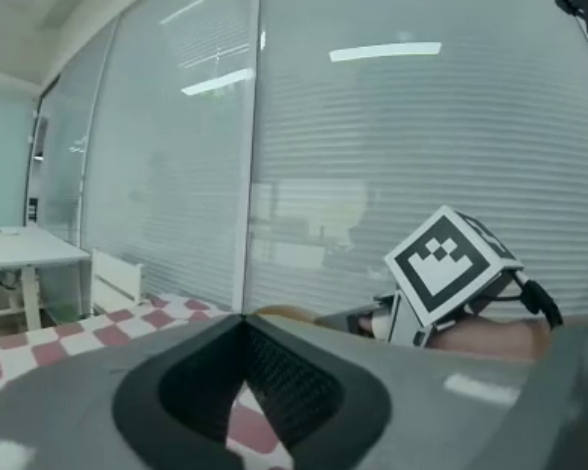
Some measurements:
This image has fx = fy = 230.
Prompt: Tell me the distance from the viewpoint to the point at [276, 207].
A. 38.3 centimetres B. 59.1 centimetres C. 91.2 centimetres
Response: B. 59.1 centimetres

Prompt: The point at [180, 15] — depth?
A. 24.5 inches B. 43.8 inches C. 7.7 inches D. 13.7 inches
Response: A. 24.5 inches

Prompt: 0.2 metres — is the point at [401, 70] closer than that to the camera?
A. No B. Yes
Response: A. No

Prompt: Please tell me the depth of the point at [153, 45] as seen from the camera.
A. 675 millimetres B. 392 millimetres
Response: A. 675 millimetres

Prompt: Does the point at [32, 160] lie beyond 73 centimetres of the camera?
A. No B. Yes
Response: B. Yes

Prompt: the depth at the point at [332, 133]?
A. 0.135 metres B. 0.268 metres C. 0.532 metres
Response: C. 0.532 metres

